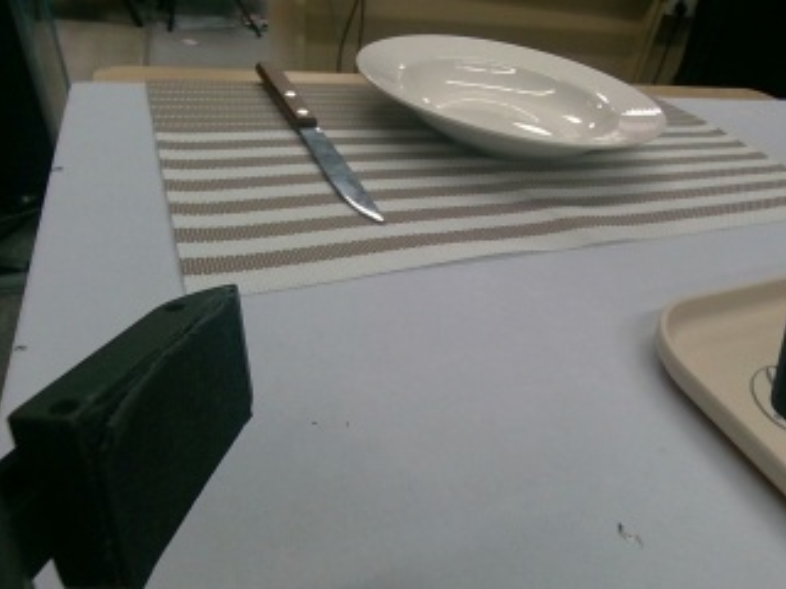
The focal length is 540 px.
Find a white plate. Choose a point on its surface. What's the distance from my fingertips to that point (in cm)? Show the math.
Where the fingertips would meet: pixel (502, 304), depth ≈ 11.2 cm
White plate: pixel (517, 101), depth ≈ 41.7 cm
Ahead = object depth - fingertip depth = 41.7 - 11.2 = 30.5 cm
Right of the fingertips ≈ 3.9 cm
Down from the fingertips ≈ -15.3 cm
Straight-line distance = sqrt(ahead^2 + right^2 + down^2) = sqrt(30.5^2 + 3.9^2 + (-15.3)^2) = 34.3 cm
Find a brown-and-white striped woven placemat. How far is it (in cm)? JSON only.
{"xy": [271, 236], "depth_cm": 23.3}
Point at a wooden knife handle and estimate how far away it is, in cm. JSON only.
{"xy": [283, 92], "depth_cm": 34.4}
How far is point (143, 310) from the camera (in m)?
0.187
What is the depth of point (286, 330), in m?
0.191
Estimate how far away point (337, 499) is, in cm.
14.5
